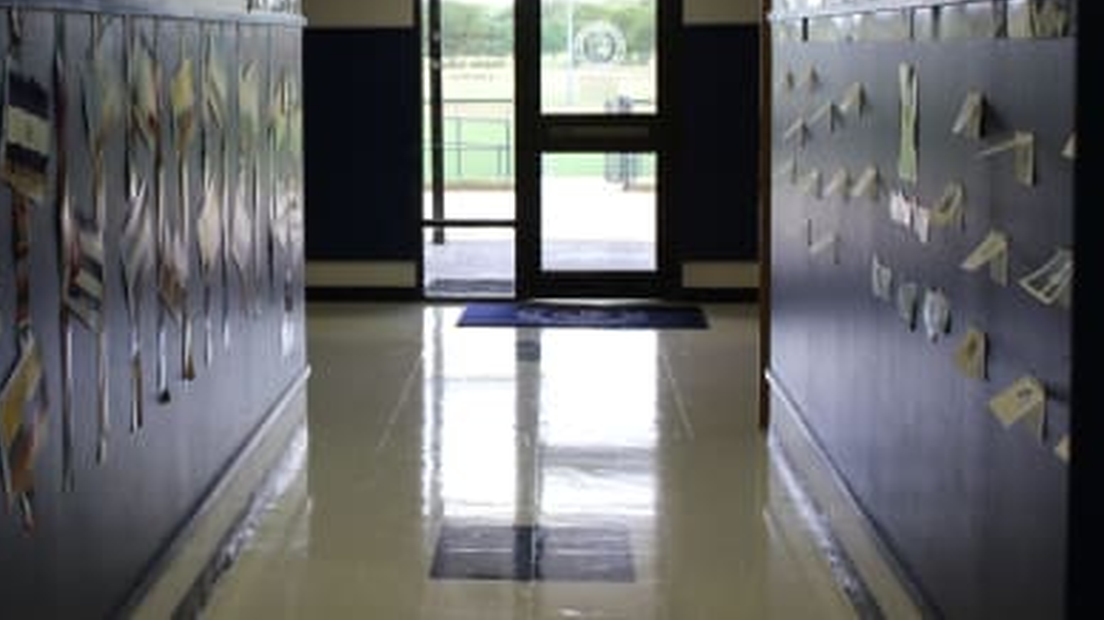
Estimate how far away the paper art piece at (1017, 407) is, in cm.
318.6
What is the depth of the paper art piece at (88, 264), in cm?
382.0
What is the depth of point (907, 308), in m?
4.314
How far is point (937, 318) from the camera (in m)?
3.967
